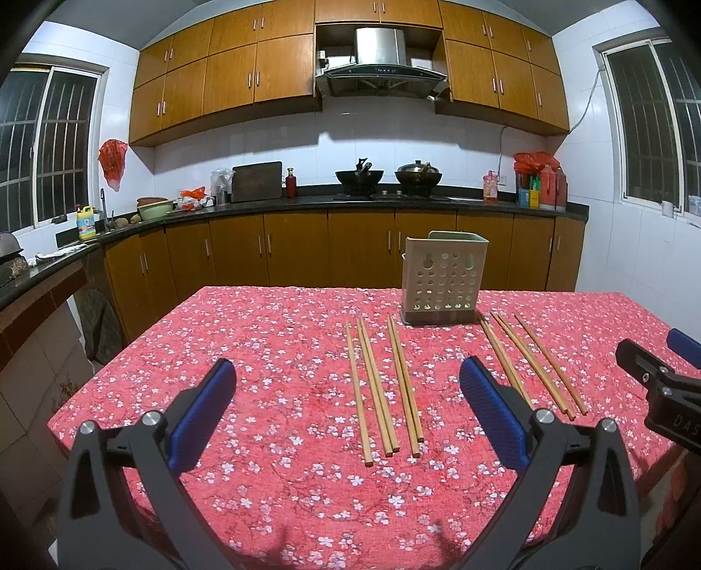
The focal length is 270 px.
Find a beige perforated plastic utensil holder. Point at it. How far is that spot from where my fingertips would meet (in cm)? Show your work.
Where the fingertips would meet: pixel (348, 356), depth ≈ 13.1 cm
Beige perforated plastic utensil holder: pixel (441, 276), depth ≈ 40.4 cm
Ahead = object depth - fingertip depth = 40.4 - 13.1 = 27.3 cm
Right of the fingertips ≈ 14.5 cm
Down from the fingertips ≈ -5.1 cm
Total distance = sqrt(ahead^2 + right^2 + down^2) = sqrt(27.3^2 + 14.5^2 + (-5.1)^2) = 31.3 cm
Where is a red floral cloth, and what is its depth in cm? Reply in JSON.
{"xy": [281, 482], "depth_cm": 17.7}
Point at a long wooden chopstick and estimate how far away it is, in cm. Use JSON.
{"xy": [504, 325], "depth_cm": 41.1}
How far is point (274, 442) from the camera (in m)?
0.218
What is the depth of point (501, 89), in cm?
131.1
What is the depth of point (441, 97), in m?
1.546
